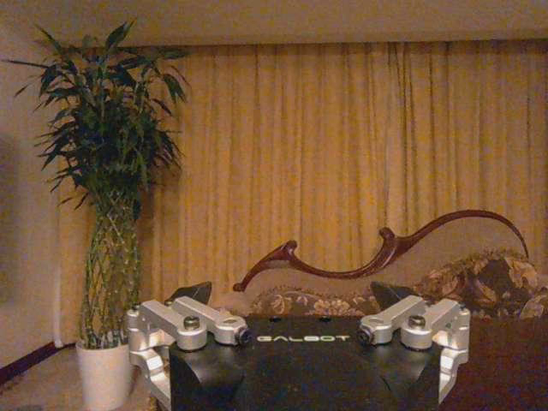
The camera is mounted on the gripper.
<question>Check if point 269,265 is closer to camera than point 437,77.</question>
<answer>Yes.</answer>
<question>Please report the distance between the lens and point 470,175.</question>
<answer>2.50m.</answer>
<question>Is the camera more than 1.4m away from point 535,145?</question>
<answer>Yes.</answer>
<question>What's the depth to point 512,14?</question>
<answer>2.08m.</answer>
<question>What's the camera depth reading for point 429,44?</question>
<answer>2.53m.</answer>
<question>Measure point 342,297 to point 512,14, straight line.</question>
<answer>2.04m.</answer>
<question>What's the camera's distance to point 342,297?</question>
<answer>1.78m.</answer>
